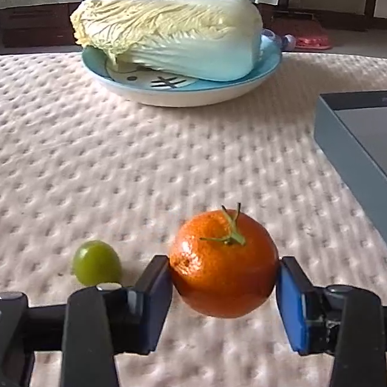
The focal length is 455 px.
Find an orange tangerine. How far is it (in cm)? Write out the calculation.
Location: (225, 264)
Endpoints: (199, 214), (249, 313)
Span in the image = sqrt((249 - 199)^2 + (313 - 214)^2) = 111 px
Physical span: about 3.6 cm
Depth = focal length * physical span / span in the image = 455 * 3.6 / 111 = 14.8 cm
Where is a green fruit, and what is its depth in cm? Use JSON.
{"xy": [96, 262], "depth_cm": 22.7}
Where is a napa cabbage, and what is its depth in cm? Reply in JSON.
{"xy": [172, 39], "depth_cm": 41.3}
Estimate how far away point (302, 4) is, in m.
2.100
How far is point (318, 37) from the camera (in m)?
1.863
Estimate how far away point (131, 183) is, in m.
0.319
